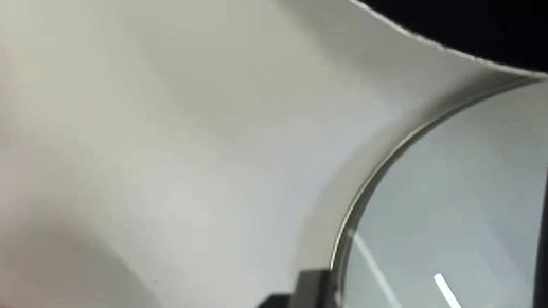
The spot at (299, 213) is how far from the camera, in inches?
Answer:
The depth is 14.3 inches.
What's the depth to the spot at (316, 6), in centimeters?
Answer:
Looks like 32.7 centimeters.
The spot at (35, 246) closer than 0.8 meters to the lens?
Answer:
Yes
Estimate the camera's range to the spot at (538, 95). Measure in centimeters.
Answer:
I'd say 30.5 centimeters.
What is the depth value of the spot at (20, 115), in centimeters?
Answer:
Its depth is about 39.8 centimeters.
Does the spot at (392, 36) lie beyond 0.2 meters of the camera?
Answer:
Yes
